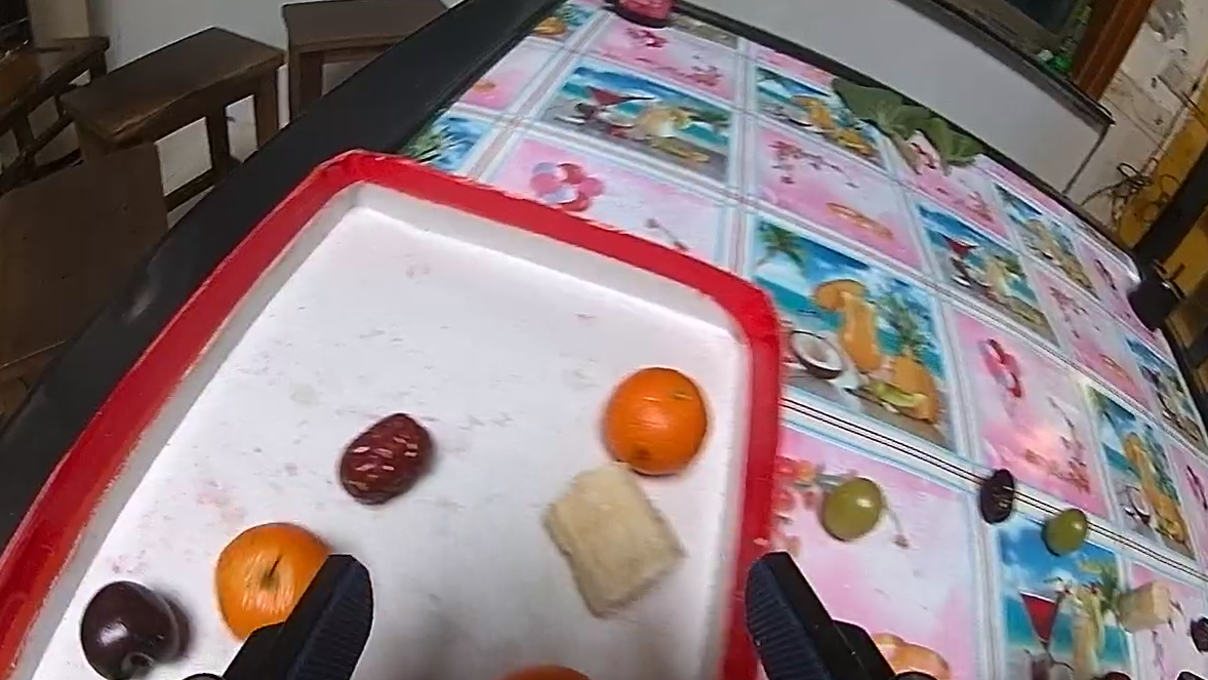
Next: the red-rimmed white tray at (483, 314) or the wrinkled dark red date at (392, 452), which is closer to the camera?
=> Pretty sure it's the wrinkled dark red date.
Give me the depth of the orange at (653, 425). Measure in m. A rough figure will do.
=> I'd estimate 0.20 metres.
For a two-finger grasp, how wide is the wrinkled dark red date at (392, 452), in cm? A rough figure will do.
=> Looks like 3 centimetres.
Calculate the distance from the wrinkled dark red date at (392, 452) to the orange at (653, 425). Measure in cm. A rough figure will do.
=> Somewhere around 8 centimetres.
